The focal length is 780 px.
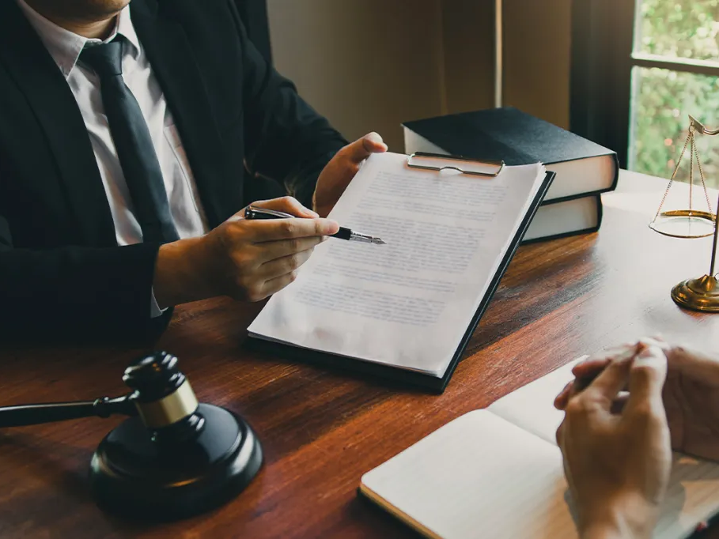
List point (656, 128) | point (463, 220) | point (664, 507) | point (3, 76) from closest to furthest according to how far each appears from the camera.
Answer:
point (664, 507) → point (463, 220) → point (3, 76) → point (656, 128)

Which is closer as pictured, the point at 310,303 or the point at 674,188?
the point at 310,303

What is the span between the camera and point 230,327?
43.3 inches

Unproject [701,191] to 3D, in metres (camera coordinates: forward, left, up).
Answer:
(1.56, -0.68, 0.15)

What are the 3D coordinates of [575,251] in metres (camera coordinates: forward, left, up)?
(1.24, -0.34, 0.03)

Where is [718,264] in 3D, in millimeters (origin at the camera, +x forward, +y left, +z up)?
(1138, -521, 7)

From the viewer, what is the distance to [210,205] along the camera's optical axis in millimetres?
1619

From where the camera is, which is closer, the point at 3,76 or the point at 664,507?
the point at 664,507

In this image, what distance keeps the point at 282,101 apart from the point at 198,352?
2.93ft

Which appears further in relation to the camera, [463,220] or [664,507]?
[463,220]

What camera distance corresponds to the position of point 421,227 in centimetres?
110

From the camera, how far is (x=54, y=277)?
1.09 m

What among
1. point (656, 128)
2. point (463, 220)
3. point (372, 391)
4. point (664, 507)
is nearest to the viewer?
point (664, 507)

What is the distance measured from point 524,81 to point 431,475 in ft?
6.93

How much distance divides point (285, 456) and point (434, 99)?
7.82 ft

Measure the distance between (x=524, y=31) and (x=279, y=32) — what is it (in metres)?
0.80

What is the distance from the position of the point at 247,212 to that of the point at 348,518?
1.59 ft

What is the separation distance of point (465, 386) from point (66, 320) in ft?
1.88

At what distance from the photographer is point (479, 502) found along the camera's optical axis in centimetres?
70

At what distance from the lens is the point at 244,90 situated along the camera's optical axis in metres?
1.76

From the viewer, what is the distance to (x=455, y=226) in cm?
109

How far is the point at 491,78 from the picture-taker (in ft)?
8.92

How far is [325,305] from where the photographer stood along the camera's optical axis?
1061mm
